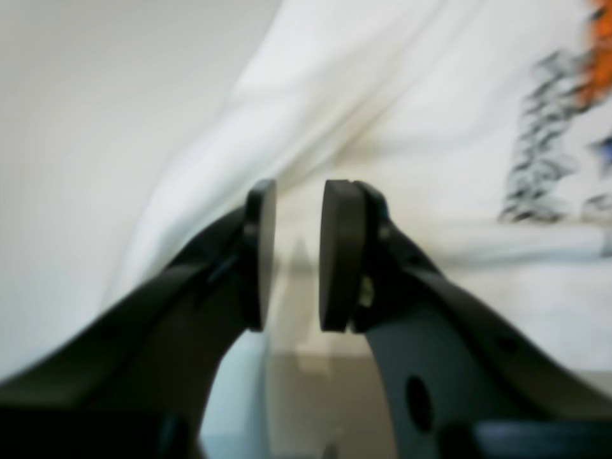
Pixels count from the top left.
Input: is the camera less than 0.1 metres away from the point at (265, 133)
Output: No.
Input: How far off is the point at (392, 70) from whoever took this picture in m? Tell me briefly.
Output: Estimated at 0.184 metres.
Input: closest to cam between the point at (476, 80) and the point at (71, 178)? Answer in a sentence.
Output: The point at (71, 178) sits closer.
